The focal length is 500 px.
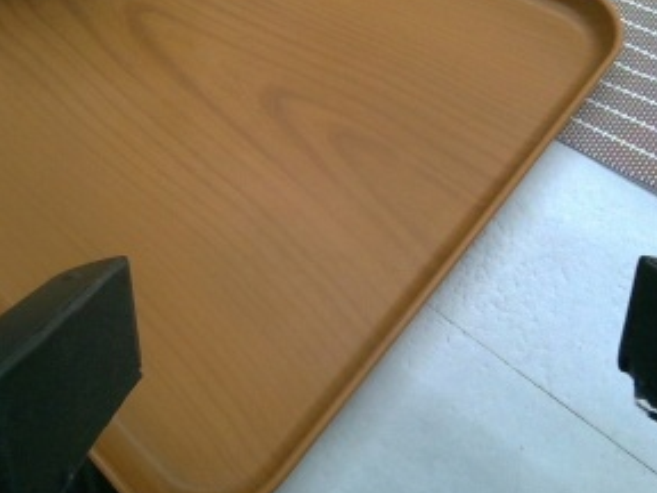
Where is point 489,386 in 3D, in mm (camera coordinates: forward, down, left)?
(162, 46, -53)

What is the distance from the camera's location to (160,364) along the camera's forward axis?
0.172 meters

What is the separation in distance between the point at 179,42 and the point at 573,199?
0.192 meters

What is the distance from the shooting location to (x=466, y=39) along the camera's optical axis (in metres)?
0.222

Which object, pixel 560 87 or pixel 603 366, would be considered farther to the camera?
pixel 560 87

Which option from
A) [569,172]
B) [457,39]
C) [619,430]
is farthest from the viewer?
[457,39]

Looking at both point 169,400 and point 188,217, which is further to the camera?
point 188,217

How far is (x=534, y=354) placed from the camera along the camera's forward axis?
165mm

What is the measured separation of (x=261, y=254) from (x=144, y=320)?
0.048 metres

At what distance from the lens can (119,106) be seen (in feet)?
0.741

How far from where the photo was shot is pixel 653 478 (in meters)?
0.147

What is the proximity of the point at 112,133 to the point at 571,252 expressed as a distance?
19.5 cm

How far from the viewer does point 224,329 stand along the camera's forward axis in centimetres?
17.5

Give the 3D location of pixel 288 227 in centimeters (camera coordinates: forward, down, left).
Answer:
(19.1, -0.7, 1.5)

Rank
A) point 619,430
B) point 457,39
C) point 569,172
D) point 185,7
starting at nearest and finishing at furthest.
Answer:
point 619,430
point 569,172
point 457,39
point 185,7

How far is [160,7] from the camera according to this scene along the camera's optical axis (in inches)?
9.91

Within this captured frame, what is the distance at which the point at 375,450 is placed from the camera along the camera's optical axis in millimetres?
157

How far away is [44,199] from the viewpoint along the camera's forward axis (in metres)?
0.208

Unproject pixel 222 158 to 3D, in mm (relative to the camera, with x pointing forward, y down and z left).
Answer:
(207, -37, 44)

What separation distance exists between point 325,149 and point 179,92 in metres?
0.076

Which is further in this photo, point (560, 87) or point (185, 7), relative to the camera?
point (185, 7)

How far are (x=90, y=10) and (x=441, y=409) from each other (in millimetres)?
257

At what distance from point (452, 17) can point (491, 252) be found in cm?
11.8
